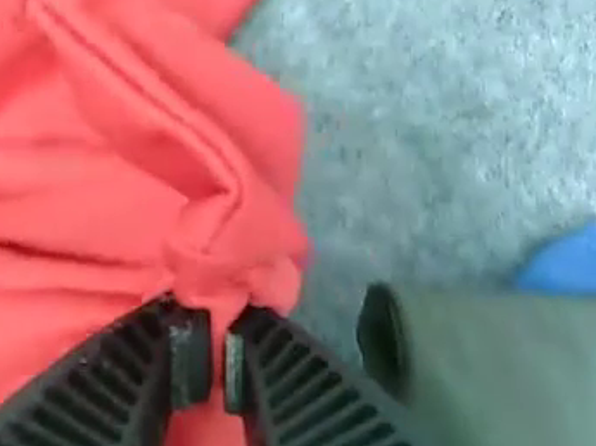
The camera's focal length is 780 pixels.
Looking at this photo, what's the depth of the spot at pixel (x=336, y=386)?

0.108 meters

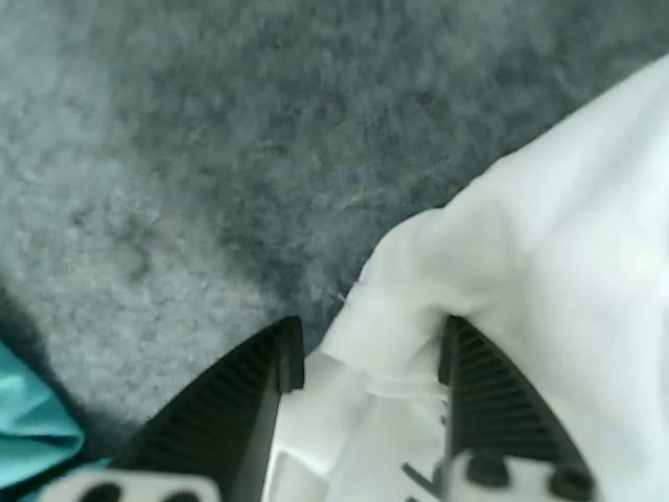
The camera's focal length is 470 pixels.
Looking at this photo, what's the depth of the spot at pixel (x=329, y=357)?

0.131 meters

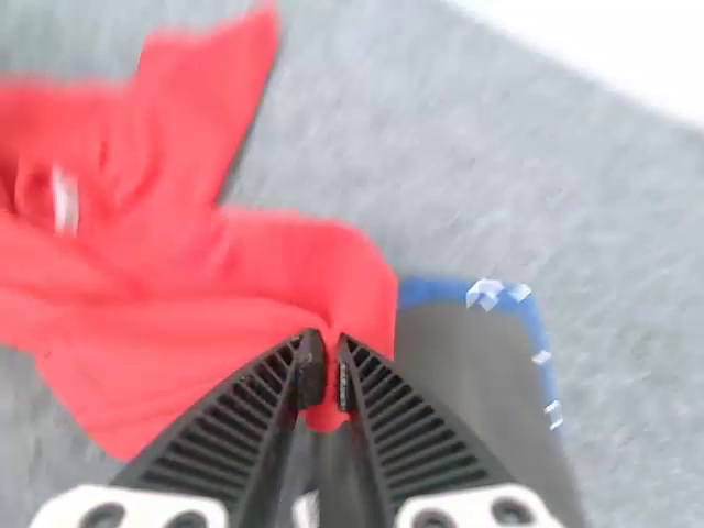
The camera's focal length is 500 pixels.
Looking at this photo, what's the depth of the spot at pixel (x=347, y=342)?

0.132 meters

